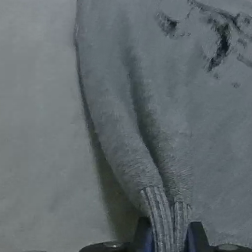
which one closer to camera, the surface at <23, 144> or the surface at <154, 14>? the surface at <23, 144>
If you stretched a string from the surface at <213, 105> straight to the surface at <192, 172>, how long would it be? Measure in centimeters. approx. 8.3 cm
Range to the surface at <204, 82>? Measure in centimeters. approx. 29.1 cm
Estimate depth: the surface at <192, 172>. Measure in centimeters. approx. 21.0 cm
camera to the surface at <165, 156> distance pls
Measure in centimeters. approx. 18.8 cm
